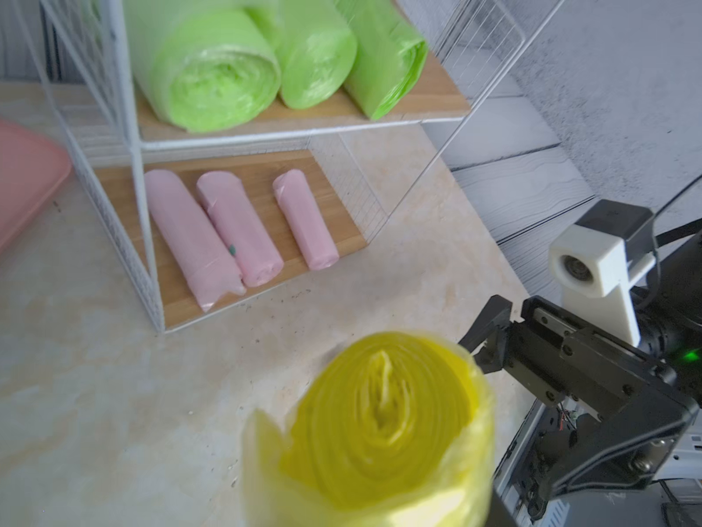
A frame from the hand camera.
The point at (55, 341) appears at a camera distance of 11.4 in.
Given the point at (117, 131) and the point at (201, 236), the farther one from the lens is the point at (201, 236).
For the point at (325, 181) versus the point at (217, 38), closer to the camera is the point at (217, 38).
